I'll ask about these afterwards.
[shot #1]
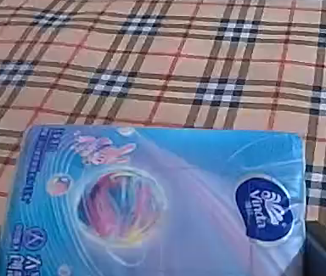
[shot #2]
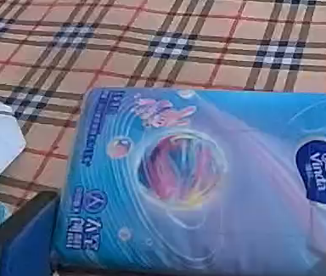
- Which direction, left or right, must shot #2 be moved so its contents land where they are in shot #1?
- Left.
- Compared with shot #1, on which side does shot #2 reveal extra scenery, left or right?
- Left.
